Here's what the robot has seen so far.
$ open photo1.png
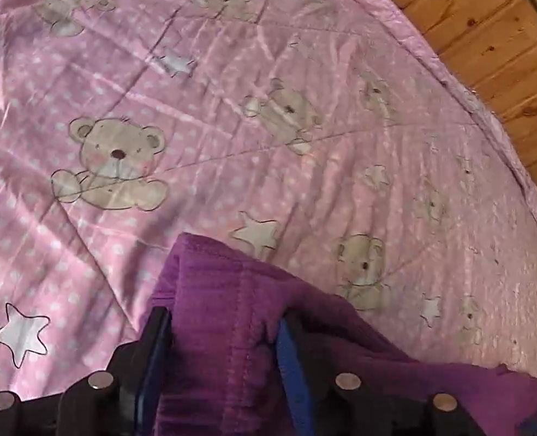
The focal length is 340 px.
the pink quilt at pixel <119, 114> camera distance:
0.166m.
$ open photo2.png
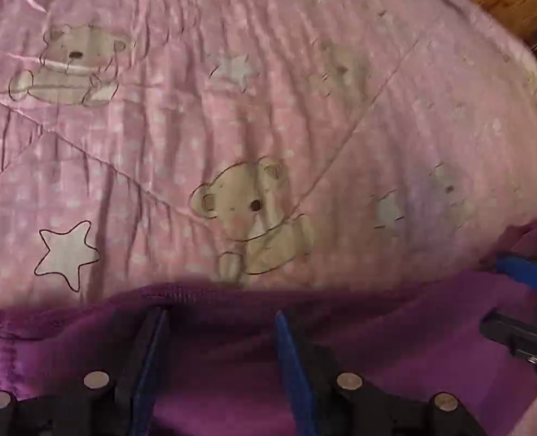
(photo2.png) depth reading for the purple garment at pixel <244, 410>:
0.112m.
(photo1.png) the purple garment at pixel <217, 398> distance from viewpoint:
0.101m.
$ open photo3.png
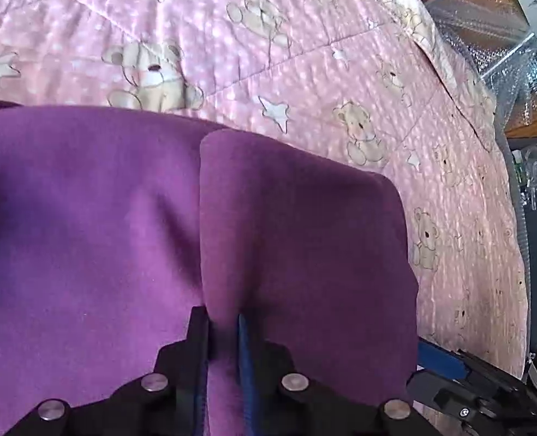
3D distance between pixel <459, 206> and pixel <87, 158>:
0.406m.
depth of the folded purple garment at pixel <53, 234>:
0.112m.
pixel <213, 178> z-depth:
0.131m.
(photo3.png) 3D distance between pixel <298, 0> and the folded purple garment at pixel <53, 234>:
0.299m.
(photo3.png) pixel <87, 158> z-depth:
0.120m.
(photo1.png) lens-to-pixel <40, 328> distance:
0.118m.
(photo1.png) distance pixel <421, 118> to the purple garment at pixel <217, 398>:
0.356m.
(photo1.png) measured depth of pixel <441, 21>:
0.380m.
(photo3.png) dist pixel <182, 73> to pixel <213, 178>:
0.091m.
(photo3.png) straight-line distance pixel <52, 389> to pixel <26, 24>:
0.191m.
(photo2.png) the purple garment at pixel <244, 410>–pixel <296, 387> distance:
0.039m.
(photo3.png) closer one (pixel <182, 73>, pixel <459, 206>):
Pixel <182, 73>.
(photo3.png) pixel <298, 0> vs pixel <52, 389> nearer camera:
Pixel <52, 389>.
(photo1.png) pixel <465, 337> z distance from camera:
0.280m.
